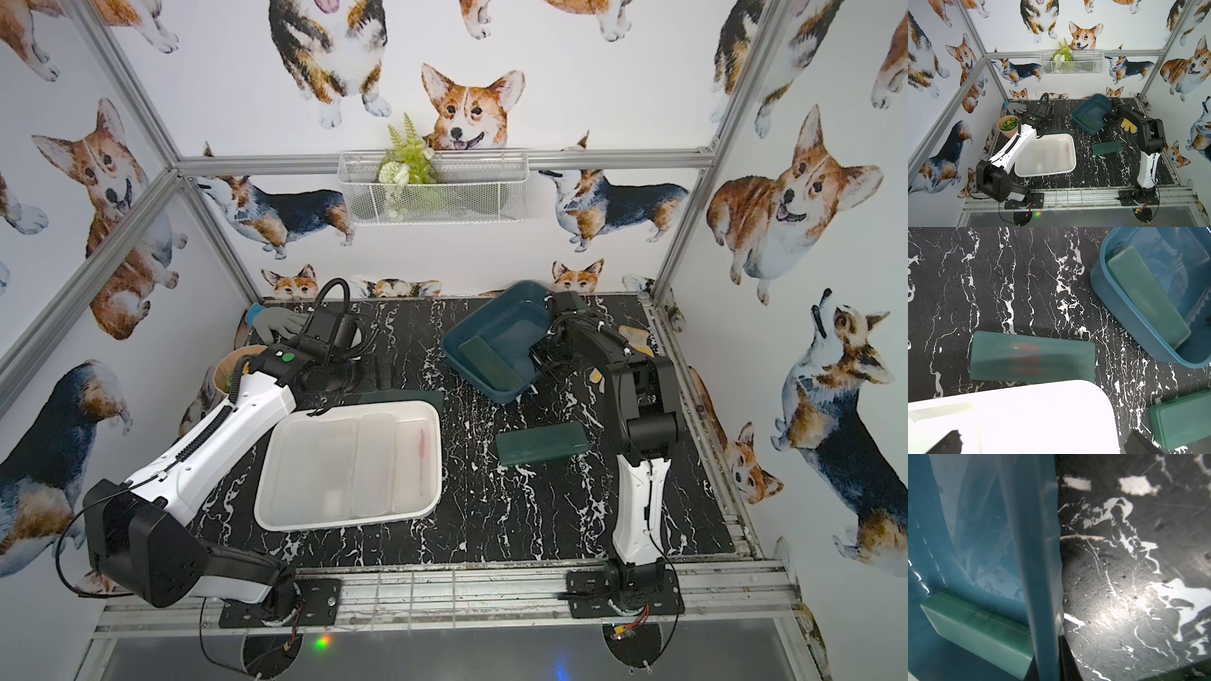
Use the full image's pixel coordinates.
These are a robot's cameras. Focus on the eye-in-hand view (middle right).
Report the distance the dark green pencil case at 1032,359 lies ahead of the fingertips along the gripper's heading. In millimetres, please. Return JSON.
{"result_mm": 166}

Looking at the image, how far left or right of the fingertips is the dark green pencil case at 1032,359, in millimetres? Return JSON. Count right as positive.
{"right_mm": -21}

